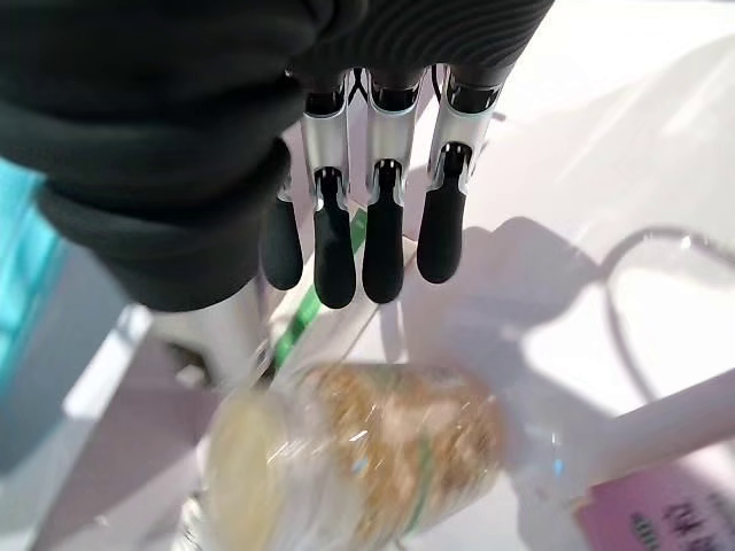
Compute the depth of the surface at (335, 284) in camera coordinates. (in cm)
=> 10.6 centimeters.
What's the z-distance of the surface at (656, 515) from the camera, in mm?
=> 88 millimeters.
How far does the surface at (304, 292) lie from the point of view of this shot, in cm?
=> 19.9 centimeters.
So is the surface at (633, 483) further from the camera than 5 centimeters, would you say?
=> Yep.
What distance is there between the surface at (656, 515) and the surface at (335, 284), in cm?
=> 10.3 centimeters.
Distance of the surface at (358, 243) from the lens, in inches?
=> 7.2 inches.
